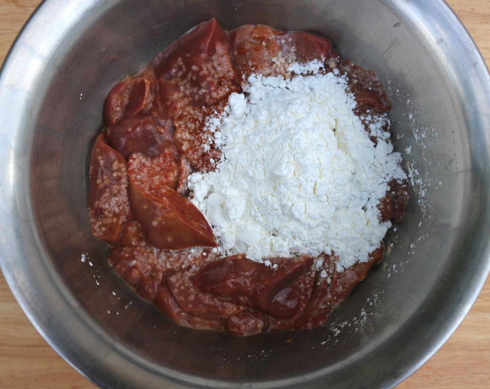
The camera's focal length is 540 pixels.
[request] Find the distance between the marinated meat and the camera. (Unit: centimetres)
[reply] about 27.7 cm
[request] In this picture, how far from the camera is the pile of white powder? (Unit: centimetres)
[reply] about 26.0 cm
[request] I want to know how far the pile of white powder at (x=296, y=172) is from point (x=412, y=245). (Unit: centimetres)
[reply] about 6.8 cm
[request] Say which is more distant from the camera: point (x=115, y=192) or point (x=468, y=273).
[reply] point (x=115, y=192)
